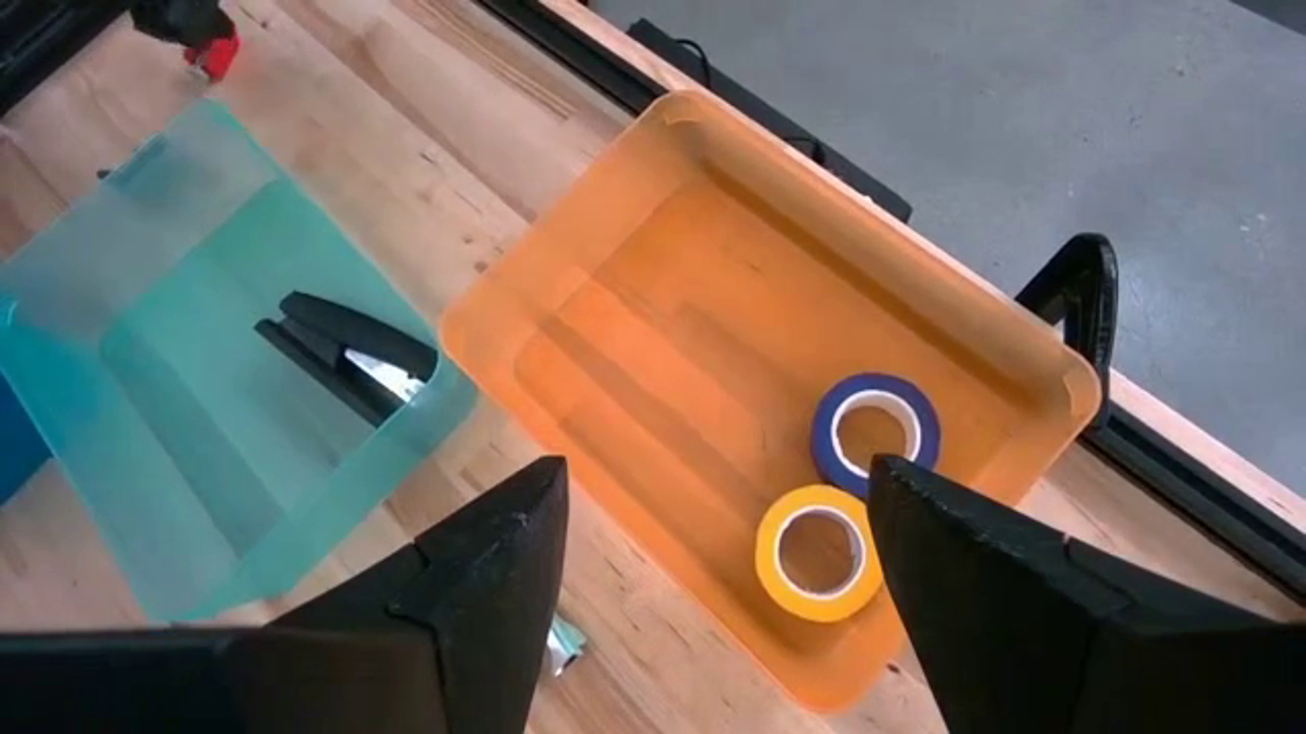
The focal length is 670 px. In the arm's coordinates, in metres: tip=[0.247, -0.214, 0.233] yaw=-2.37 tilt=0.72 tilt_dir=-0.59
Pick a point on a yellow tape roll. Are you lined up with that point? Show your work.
Yellow tape roll: at (821, 551)
Spot straight below the gripper: (772, 561)
Offset right in the image: about 0.023 m
Offset up in the image: about 0.007 m
Image right, in the arm's axes = (cos(yaw), sin(yaw)) = (cos(-2.37), sin(-2.37)) = (-0.717, -0.697)
Image up, in the arm's axes = (-sin(yaw), cos(yaw)) = (0.697, -0.717)
Move = offset right * image right + offset up * image up = 0.023 * (-0.717, -0.697) + 0.007 * (0.697, -0.717) = (-0.012, -0.021) m
New position = tip + move = (0.247, -0.214) + (-0.012, -0.021) = (0.235, -0.235) m
Length of the move = sqrt((-0.012)^2 + (-0.021)^2) = 0.024 m
Lined up (within 0.02 m)? 0.024 >= 0.02, so no
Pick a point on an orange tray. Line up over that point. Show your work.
Orange tray: at (615, 355)
Spot straight below the gripper: (772, 561)
Offset right in the image: about -0.084 m
Offset up in the image: about 0.116 m
Image right, in the arm's axes = (cos(yaw), sin(yaw)) = (cos(-2.37), sin(-2.37)) = (-0.717, -0.697)
Image up, in the arm's axes = (-sin(yaw), cos(yaw)) = (0.697, -0.717)
Move = offset right * image right + offset up * image up = -0.084 * (-0.717, -0.697) + 0.116 * (0.697, -0.717) = (0.141, -0.025) m
New position = tip + move = (0.247, -0.214) + (0.141, -0.025) = (0.388, -0.239) m
Length of the move = sqrt(0.141^2 + (-0.025)^2) = 0.143 m
Already lined up (within 0.02 m)? 0.143 >= 0.02, so no
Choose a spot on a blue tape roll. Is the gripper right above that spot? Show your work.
Blue tape roll: at (876, 431)
Spot straight below the gripper: (772, 561)
Offset right in the image: about 0.056 m
Offset up in the image: about 0.067 m
Image right, in the arm's axes = (cos(yaw), sin(yaw)) = (cos(-2.37), sin(-2.37)) = (-0.717, -0.697)
Image up, in the arm's axes = (-sin(yaw), cos(yaw)) = (0.697, -0.717)
Move = offset right * image right + offset up * image up = 0.056 * (-0.717, -0.697) + 0.067 * (0.697, -0.717) = (0.007, -0.087) m
New position = tip + move = (0.247, -0.214) + (0.007, -0.087) = (0.254, -0.301) m
Length of the move = sqrt(0.007^2 + (-0.087)^2) = 0.087 m
Lined up (within 0.02 m)? 0.087 >= 0.02, so no
